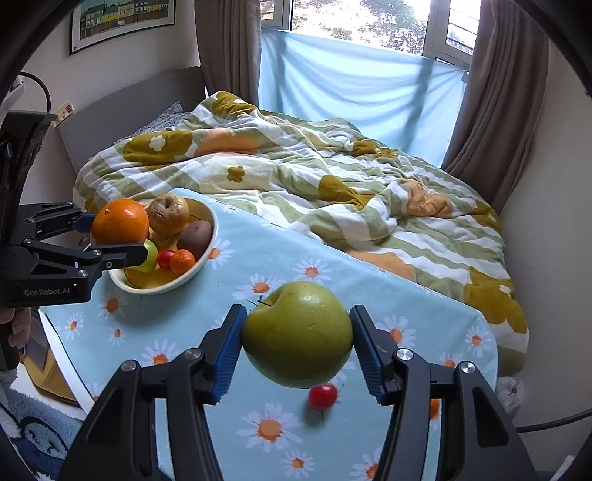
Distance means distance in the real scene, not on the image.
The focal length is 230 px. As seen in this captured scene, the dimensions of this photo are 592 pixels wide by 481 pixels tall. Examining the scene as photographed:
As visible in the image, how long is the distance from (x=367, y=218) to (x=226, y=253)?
38.7 cm

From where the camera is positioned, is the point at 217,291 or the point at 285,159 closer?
the point at 217,291

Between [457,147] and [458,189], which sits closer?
[458,189]

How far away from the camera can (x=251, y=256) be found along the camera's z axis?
335mm

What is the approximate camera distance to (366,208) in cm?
59.9

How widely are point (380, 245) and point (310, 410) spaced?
0.508 meters

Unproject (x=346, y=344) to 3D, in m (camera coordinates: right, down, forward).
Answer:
(0.022, 0.041, 0.095)

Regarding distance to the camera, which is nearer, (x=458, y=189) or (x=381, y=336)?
(x=381, y=336)

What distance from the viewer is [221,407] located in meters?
0.200

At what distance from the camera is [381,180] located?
0.812m

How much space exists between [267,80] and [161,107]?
0.737 meters

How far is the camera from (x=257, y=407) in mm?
204

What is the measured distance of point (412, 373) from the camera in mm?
62

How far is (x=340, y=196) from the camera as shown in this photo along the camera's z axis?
68.3 cm

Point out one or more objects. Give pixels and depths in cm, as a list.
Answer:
- green apple (298, 333): 8.9 cm
- small red fruit (323, 397): 19.6 cm

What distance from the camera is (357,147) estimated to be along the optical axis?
3.177 ft

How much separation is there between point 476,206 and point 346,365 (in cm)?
95.8

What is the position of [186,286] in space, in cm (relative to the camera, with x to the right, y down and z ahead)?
(-15.7, 4.8, 29.5)
